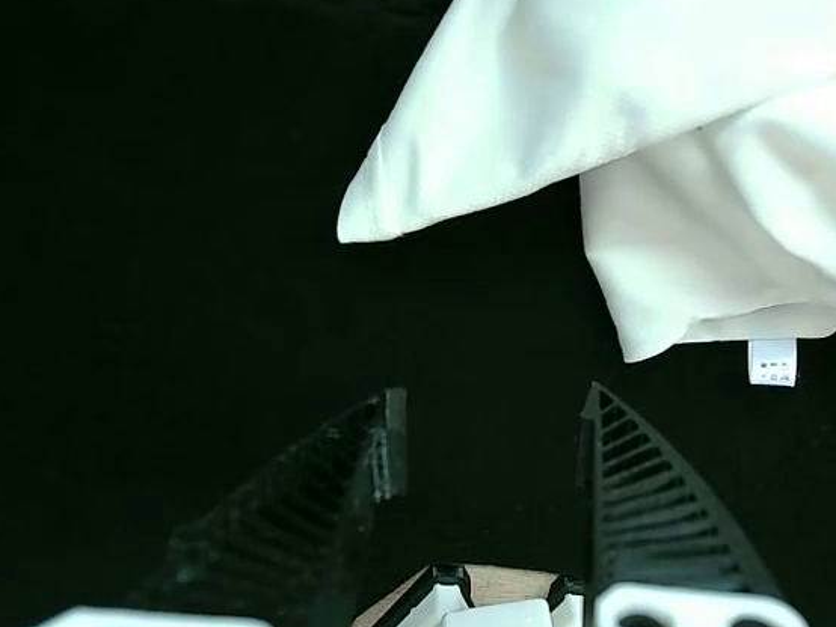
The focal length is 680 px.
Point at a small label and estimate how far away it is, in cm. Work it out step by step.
Location: (770, 363)
Endpoints: (772, 339), (772, 385)
Size in the image = 385 - 339 = 46 px
Actual size ≈ 1.7 cm
Distance = focal length * actual size / size in the image = 680 * 1.7 / 46 = 25.1 cm
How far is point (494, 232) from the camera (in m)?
0.232
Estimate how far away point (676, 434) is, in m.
0.260
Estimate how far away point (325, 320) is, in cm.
23.5
